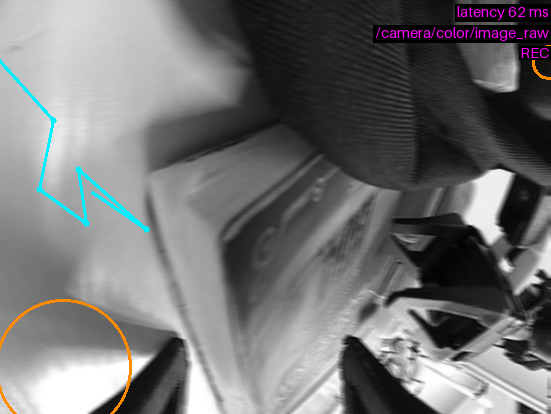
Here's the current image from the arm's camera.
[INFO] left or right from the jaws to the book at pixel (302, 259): Right
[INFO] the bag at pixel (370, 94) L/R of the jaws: Right
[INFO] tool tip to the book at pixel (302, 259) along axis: 11mm
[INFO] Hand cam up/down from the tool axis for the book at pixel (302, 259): Up
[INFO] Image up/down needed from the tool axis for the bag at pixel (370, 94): Up
